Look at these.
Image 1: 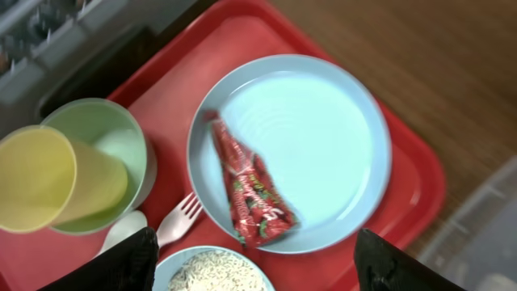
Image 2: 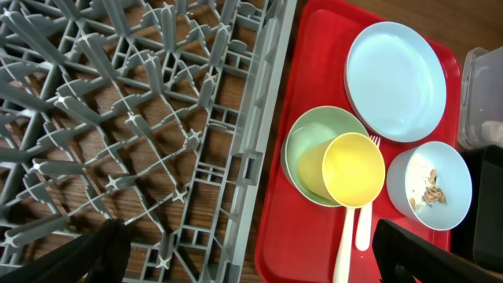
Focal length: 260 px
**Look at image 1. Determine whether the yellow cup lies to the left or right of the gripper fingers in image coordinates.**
left

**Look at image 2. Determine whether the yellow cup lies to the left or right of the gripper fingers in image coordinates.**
right

